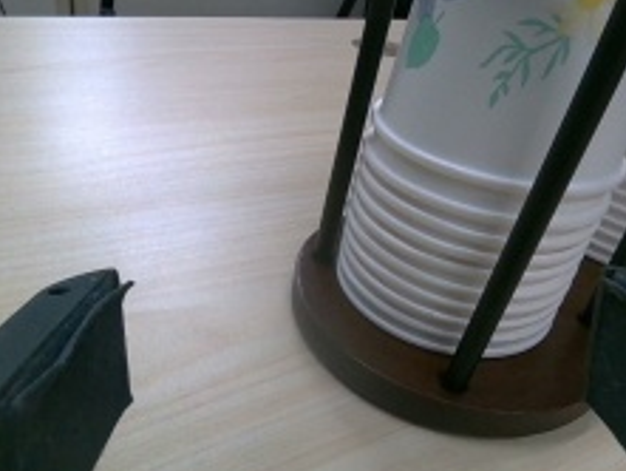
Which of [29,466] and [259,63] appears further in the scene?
[259,63]

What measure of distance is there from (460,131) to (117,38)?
0.340 metres

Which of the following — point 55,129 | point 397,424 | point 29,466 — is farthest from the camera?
point 55,129

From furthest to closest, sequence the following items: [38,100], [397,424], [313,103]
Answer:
[313,103] → [38,100] → [397,424]

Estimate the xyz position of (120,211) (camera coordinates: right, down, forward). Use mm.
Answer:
(-76, -9, 240)

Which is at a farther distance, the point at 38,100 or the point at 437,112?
the point at 38,100

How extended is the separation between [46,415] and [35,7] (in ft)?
5.117

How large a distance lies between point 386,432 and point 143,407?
0.066 meters

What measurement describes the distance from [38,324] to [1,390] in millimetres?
15

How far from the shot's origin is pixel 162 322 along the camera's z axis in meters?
0.190

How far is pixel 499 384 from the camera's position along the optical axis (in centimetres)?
17.1

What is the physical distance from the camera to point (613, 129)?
15.0 centimetres

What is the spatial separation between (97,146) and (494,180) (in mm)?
197

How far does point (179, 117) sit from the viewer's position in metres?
0.327

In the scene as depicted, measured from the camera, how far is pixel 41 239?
0.216 m

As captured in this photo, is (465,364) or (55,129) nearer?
(465,364)

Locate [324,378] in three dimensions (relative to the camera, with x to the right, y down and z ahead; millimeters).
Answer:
(3, 42, 180)

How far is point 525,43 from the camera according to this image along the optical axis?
5.47 inches

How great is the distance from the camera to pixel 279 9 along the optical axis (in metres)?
1.662

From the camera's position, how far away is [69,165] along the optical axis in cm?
26.3

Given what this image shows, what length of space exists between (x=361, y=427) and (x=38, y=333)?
111mm

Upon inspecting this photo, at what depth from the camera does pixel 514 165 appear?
0.149m

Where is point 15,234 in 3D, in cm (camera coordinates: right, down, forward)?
(-10.6, 0.0, 21.7)
